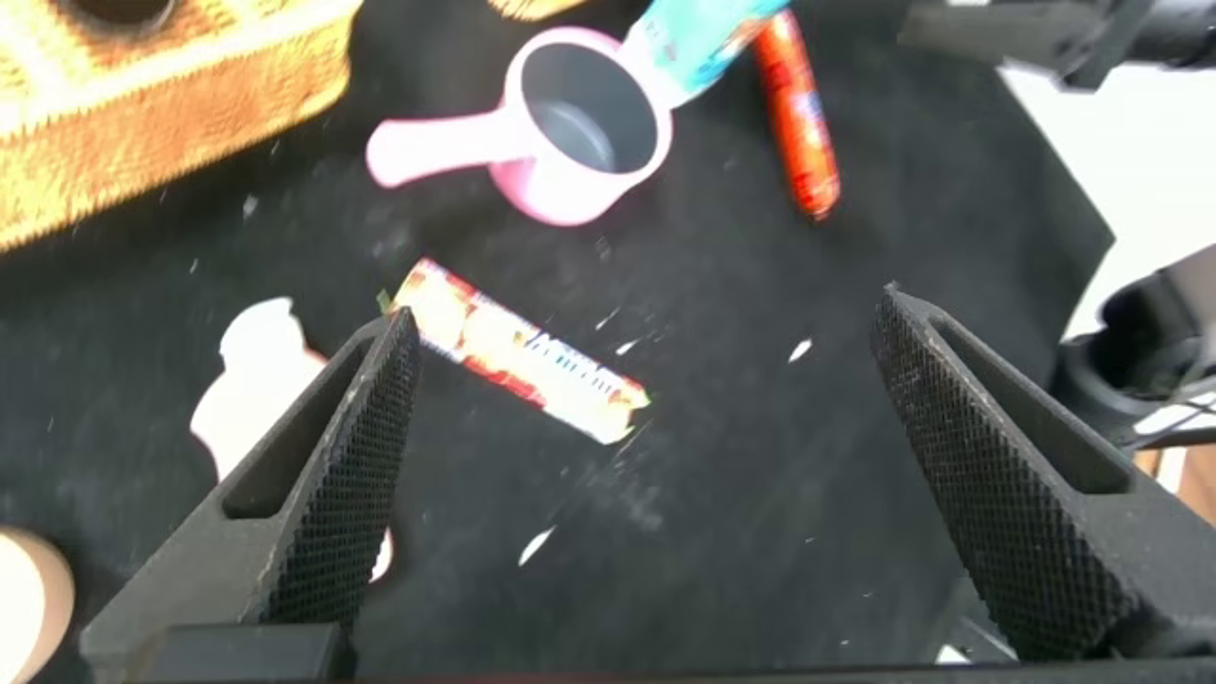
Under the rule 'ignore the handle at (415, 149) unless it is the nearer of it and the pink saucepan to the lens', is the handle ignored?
no

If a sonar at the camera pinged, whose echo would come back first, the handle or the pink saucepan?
the handle

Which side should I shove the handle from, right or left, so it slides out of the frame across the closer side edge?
right

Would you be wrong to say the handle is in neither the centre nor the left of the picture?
yes

